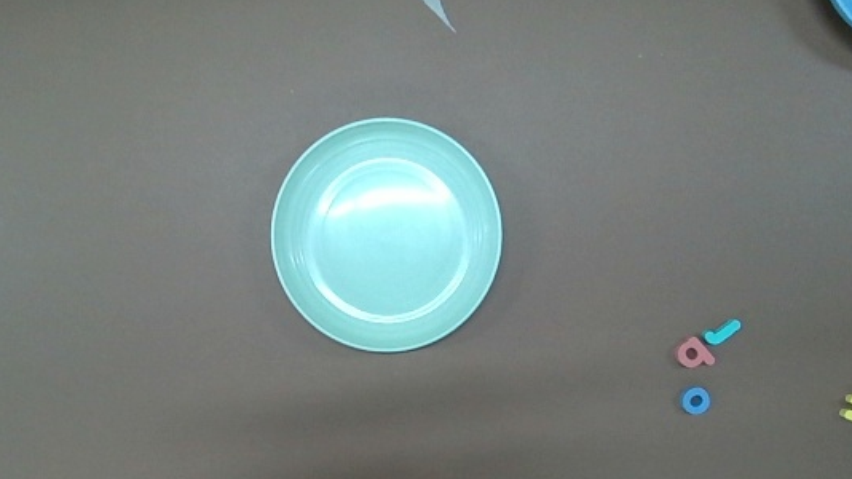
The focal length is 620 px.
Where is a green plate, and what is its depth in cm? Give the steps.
Position in the image: (385, 233)
Edge pixels: (304, 153), (468, 316)
Apparent size = √((468 - 304)² + (316 - 153)²) = 231 px
Real size ≈ 19.8 cm
Distance from the camera = focal length · real size / apparent size = 620 · 19.8 / 231 = 53.1 cm
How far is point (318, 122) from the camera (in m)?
0.541
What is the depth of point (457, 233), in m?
0.543
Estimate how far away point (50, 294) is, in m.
0.566
